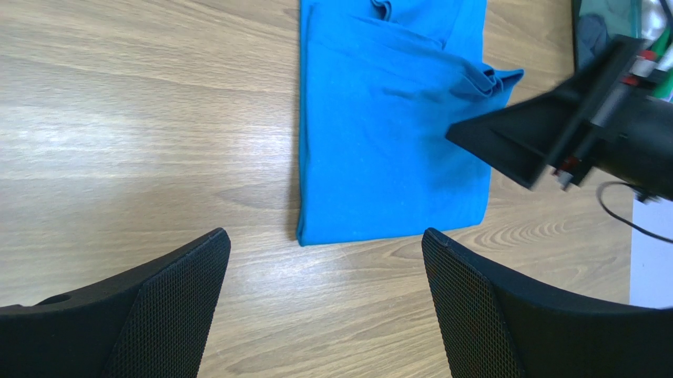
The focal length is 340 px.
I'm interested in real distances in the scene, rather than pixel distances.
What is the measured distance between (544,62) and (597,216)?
28.0cm

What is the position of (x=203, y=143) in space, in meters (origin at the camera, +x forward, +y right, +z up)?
(0.249, -0.098, 0.037)

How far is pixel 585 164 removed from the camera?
241 mm

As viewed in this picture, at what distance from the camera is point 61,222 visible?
0.208m

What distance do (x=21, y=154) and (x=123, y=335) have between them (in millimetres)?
190

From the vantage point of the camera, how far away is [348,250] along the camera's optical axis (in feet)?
1.038

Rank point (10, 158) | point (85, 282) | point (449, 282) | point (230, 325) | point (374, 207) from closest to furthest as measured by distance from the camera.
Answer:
point (449, 282)
point (10, 158)
point (85, 282)
point (230, 325)
point (374, 207)

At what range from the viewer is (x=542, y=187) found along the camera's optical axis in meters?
0.477

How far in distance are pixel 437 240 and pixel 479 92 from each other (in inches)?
10.73

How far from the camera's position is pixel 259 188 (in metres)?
0.271

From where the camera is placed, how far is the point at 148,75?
0.751ft

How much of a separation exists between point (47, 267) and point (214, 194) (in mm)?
107

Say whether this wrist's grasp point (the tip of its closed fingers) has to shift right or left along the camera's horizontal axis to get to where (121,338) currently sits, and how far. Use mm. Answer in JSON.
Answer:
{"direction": "left", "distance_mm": 43}

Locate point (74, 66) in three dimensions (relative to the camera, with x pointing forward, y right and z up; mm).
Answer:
(209, -163, 79)

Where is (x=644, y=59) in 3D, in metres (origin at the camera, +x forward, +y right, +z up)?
(0.200, 0.181, 0.079)

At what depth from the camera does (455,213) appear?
36.6 centimetres

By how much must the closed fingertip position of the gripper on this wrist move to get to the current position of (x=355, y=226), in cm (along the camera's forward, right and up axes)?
(15.0, 2.0, -1.0)

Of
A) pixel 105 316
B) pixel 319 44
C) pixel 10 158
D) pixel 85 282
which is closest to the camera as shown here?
pixel 105 316

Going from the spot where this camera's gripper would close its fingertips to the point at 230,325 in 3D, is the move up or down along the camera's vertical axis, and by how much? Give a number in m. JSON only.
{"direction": "down", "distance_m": 0.084}

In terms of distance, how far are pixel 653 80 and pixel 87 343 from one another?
0.961ft

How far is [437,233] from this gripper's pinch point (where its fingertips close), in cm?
4.7

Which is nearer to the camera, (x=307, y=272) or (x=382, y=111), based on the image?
(x=307, y=272)

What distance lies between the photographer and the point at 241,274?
10.48 inches

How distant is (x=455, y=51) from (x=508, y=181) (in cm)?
18.2

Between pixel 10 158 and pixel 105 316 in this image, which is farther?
pixel 10 158

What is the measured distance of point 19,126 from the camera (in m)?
0.197
